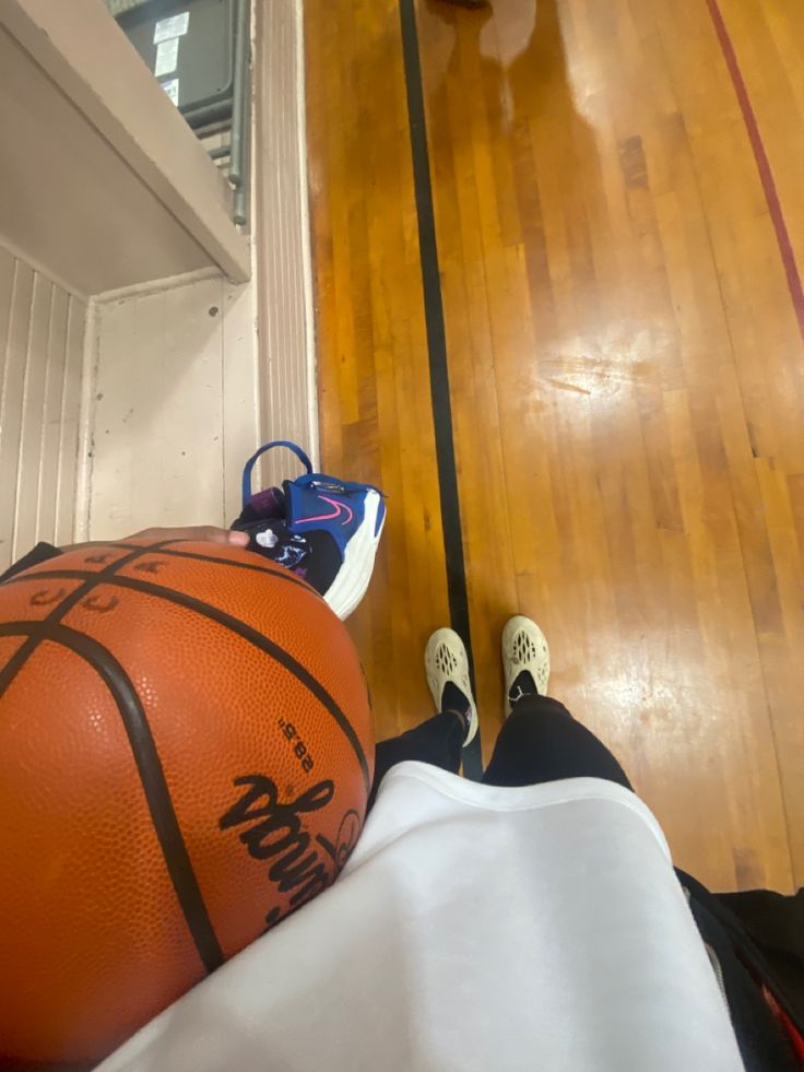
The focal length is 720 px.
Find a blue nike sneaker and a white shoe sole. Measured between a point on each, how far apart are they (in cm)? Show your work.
Blue nike sneaker: at (317, 529), depth ~ 92.8 cm
White shoe sole: at (357, 562), depth ~ 98.3 cm
Difference in the image plane ~ 6.6 cm
Depth difference = 98.3 - 92.8 = 5.5 cm
Total distance = sqrt(difference in the image plane**2 + depth difference**2) = sqrt(6.6**2 + 5.5**2) = 8.6 cm
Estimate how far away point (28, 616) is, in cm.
48.4
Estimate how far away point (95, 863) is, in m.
0.431
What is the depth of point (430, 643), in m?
1.072
